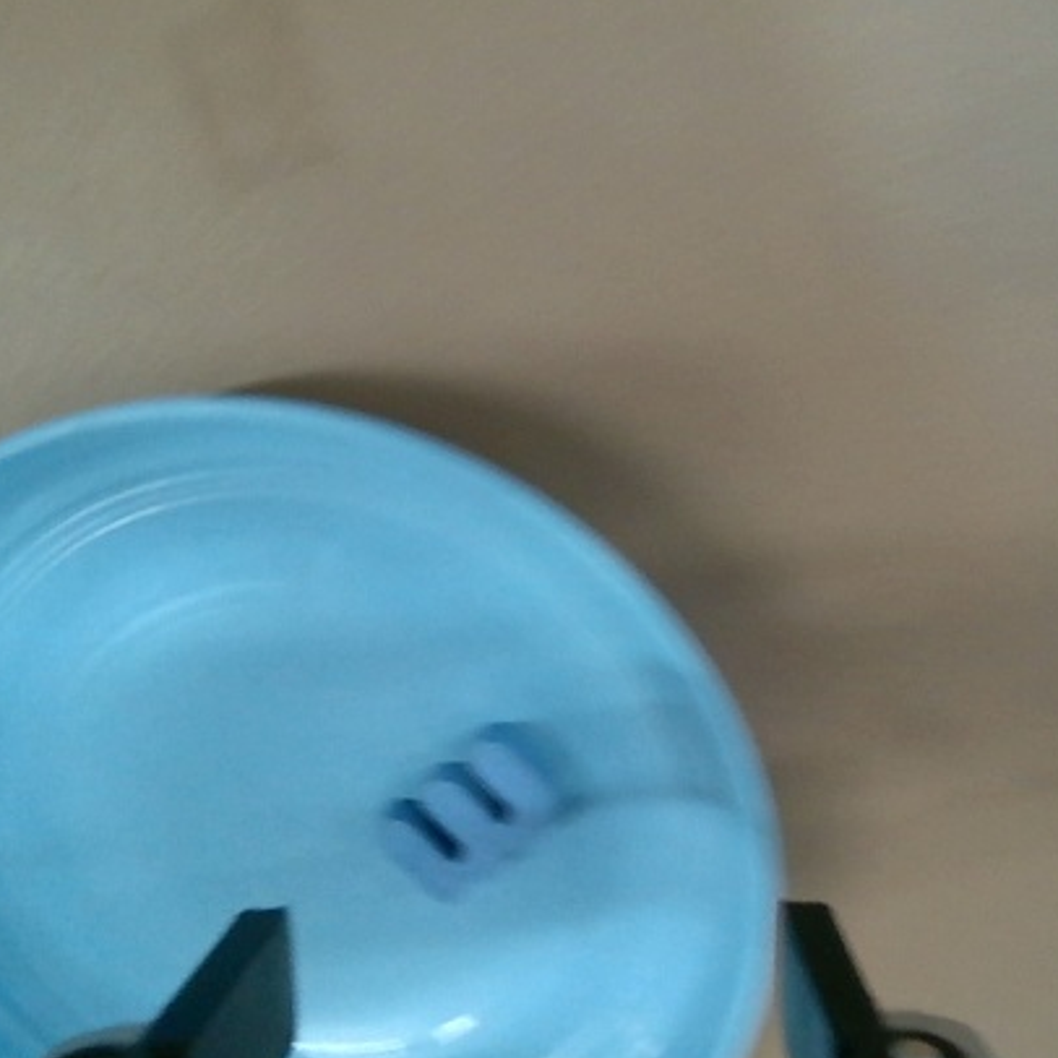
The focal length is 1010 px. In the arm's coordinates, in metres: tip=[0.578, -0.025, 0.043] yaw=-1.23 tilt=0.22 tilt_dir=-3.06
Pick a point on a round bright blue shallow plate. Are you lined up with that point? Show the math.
Round bright blue shallow plate: pixel (115, 697)
Spot straight below the gripper: (565, 789)
Error right in the image: about -0.094 m
Error up in the image: about 0.020 m
Image right, in the arm's axes = (cos(yaw), sin(yaw)) = (cos(-1.23), sin(-1.23)) = (0.334, -0.942)
Image up, in the arm's axes = (-sin(yaw), cos(yaw)) = (0.942, 0.334)
Move = error right * image right + error up * image up = -0.094 * (0.334, -0.942) + 0.020 * (0.942, 0.334) = (-0.013, 0.095) m
Target = tip + move = (0.578, -0.025) + (-0.013, 0.095) = (0.565, 0.070) m
Distance to move = sqrt((-0.013)^2 + 0.095^2) = 0.096 m
Lined up (within 0.02 m)? 0.096 >= 0.02, so no
